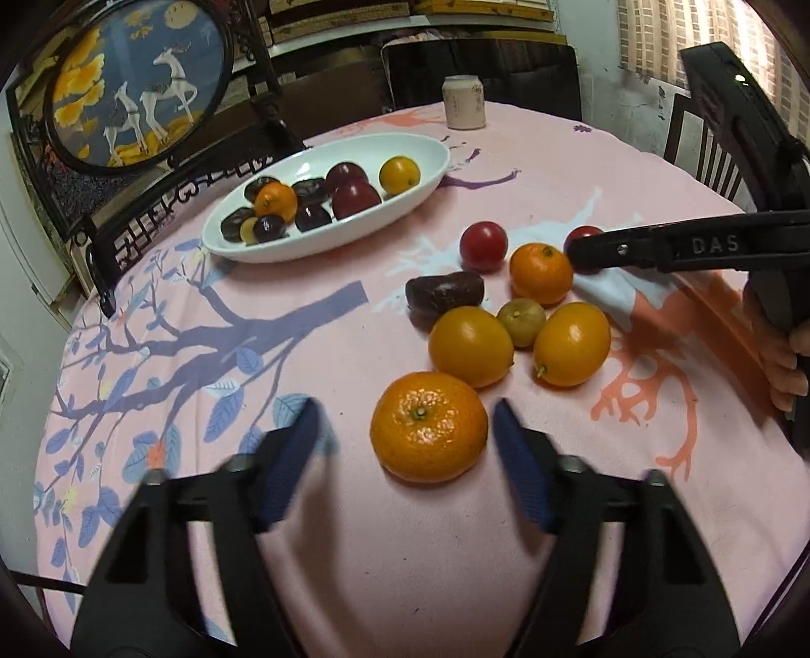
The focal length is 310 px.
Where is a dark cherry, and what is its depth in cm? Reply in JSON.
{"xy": [310, 215], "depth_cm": 22.6}
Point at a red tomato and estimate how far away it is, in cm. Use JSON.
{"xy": [485, 243], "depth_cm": 17.7}
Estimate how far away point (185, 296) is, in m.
0.239
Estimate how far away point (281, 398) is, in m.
0.154
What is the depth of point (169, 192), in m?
0.333
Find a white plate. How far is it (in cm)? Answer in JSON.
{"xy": [369, 152], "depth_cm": 34.9}
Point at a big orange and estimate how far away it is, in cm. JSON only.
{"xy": [541, 273], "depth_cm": 15.0}
